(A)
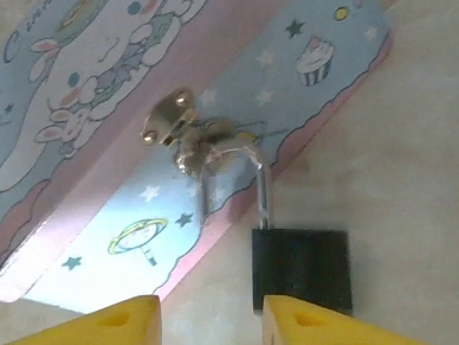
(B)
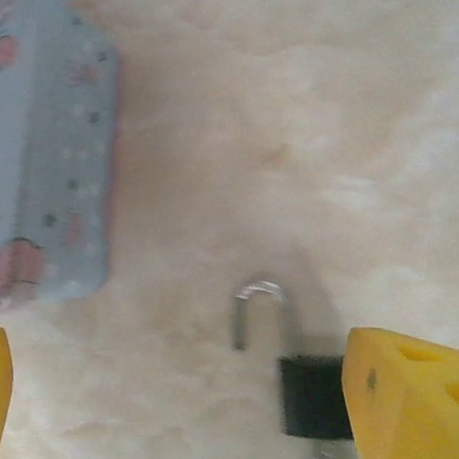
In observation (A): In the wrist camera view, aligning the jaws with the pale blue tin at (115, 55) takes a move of 0.033m to the left and 0.030m up.
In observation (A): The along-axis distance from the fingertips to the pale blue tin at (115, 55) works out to 0.090m.
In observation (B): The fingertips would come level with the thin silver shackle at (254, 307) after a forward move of 0.103m.
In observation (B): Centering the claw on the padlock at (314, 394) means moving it 0.052m to the right and 0.092m down.
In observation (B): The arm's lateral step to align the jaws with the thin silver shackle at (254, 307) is 0.034m to the right.
